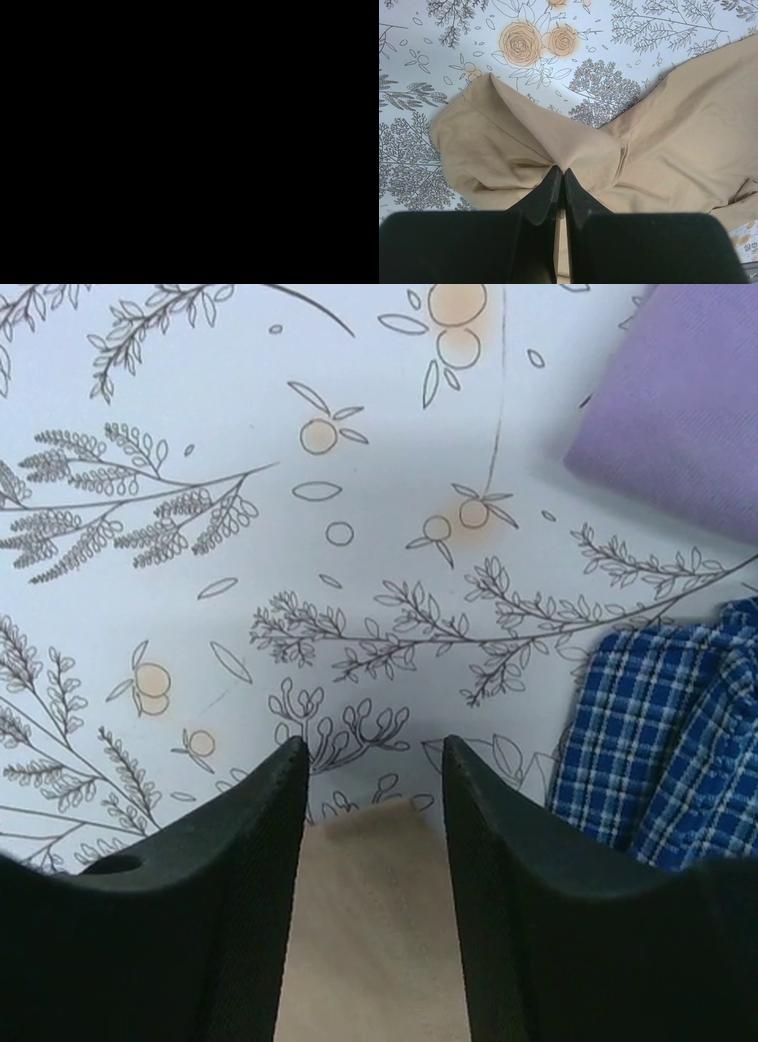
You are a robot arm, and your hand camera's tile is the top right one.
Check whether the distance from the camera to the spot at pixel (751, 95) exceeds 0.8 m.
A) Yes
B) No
B) No
